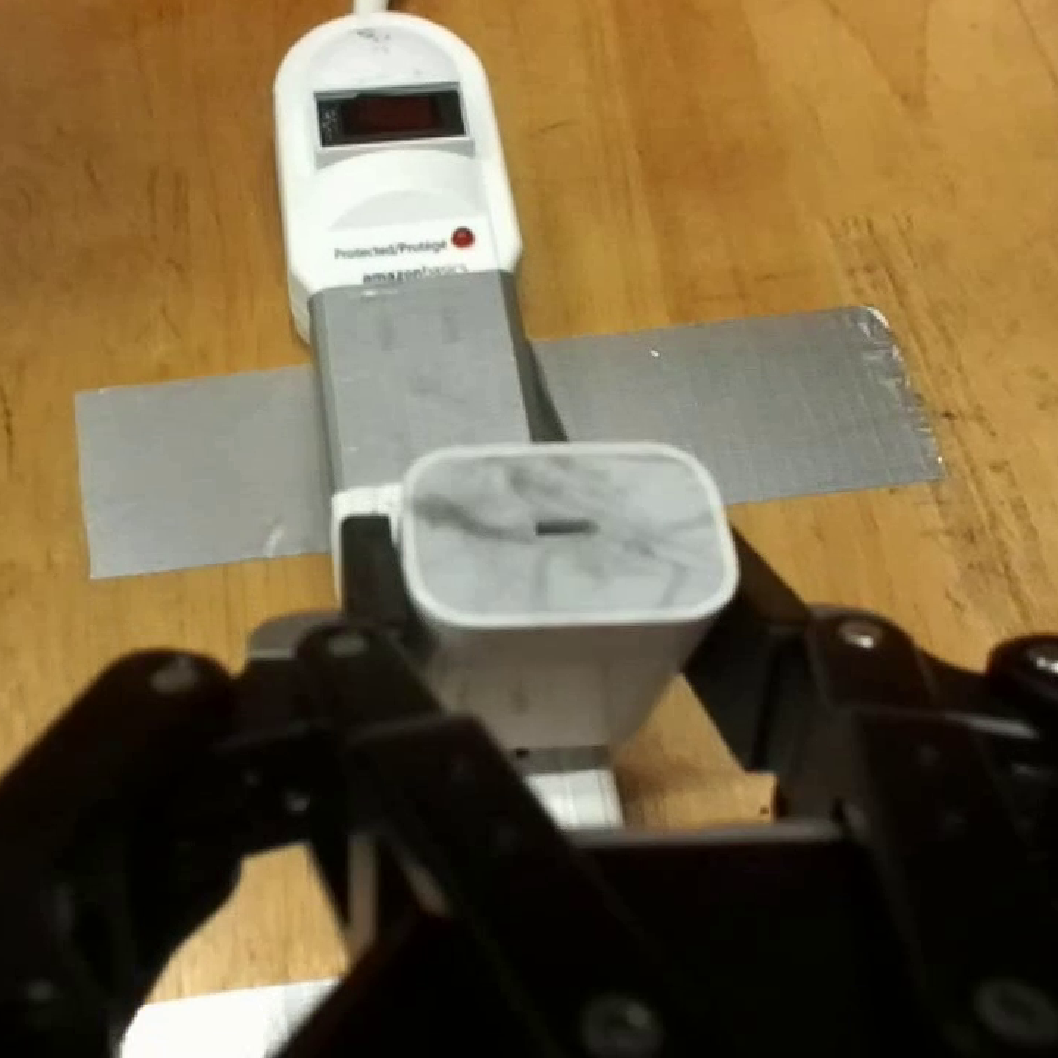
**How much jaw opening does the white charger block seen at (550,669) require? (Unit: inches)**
1.6

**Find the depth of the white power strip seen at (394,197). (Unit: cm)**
23.2

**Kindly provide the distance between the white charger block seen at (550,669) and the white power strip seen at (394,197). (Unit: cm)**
12.6

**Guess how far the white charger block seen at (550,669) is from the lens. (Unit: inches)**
5.8

